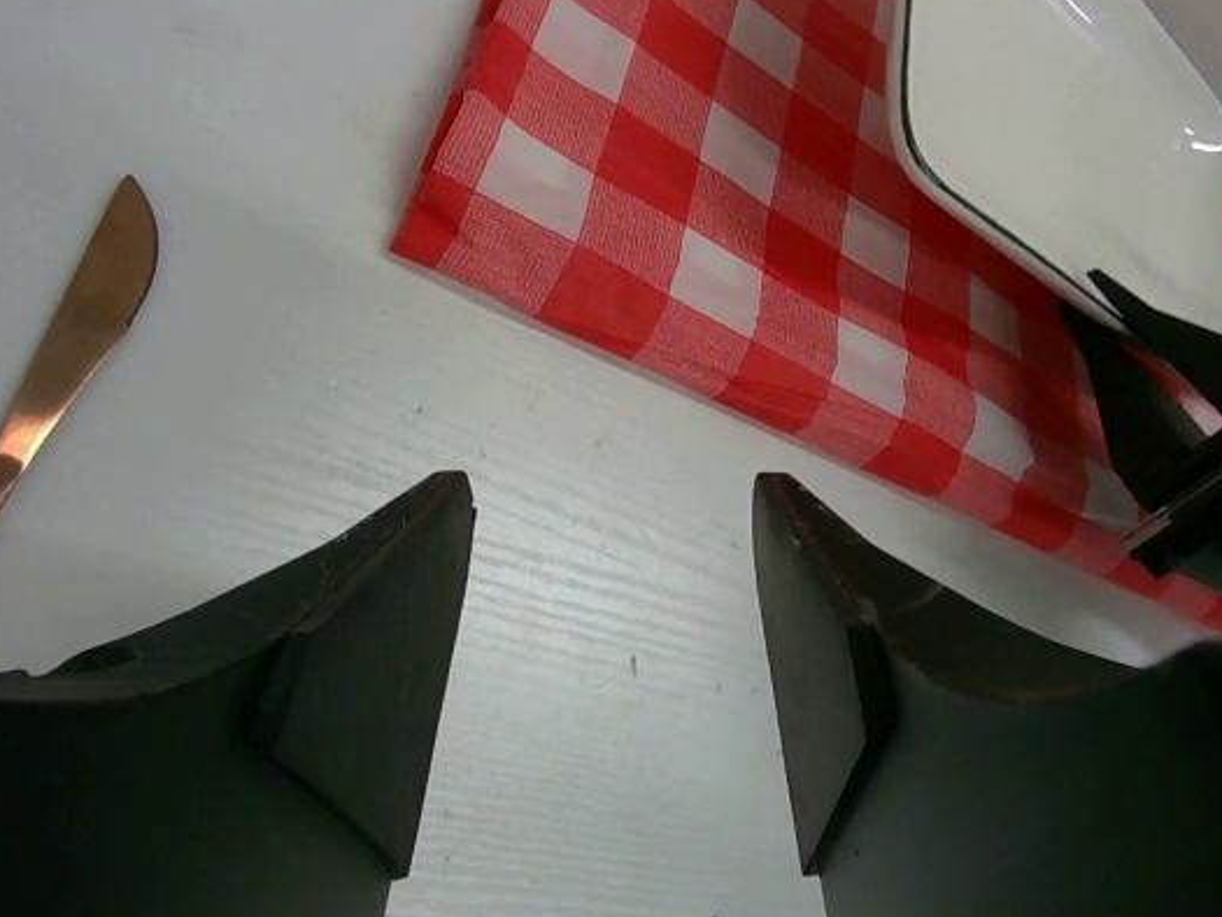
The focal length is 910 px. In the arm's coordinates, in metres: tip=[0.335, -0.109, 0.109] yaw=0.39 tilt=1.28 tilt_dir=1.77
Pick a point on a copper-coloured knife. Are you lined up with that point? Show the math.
Copper-coloured knife: at (50, 380)
Spot straight below the gripper: (429, 571)
Gap right in the image: about -0.090 m
Gap up in the image: about 0.035 m
Image right, in the arm's axes = (cos(yaw), sin(yaw)) = (cos(0.39), sin(0.39)) = (0.925, 0.380)
Image up, in the arm's axes = (-sin(yaw), cos(yaw)) = (-0.380, 0.925)
Move = gap right * image right + gap up * image up = -0.090 * (0.925, 0.380) + 0.035 * (-0.380, 0.925) = (-0.097, -0.002) m
New position = tip + move = (0.335, -0.109) + (-0.097, -0.002) = (0.238, -0.111) m
Distance to move = sqrt((-0.097)^2 + (-0.002)^2) = 0.097 m
Lined up (within 0.02 m)? 0.097 >= 0.02, so no
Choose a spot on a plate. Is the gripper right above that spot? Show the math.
Plate: at (1050, 101)
Spot straight below the gripper: (429, 571)
Gap right in the image: about 0.206 m
Gap up in the image: about 0.182 m
Image right, in the arm's axes = (cos(yaw), sin(yaw)) = (cos(0.39), sin(0.39)) = (0.925, 0.380)
Image up, in the arm's axes = (-sin(yaw), cos(yaw)) = (-0.380, 0.925)
Move = gap right * image right + gap up * image up = 0.206 * (0.925, 0.380) + 0.182 * (-0.380, 0.925) = (0.121, 0.247) m
New position = tip + move = (0.335, -0.109) + (0.121, 0.247) = (0.456, 0.138) m
Distance to move = sqrt(0.121^2 + 0.247^2) = 0.275 m
Lined up (within 0.02 m)? 0.275 >= 0.02, so no
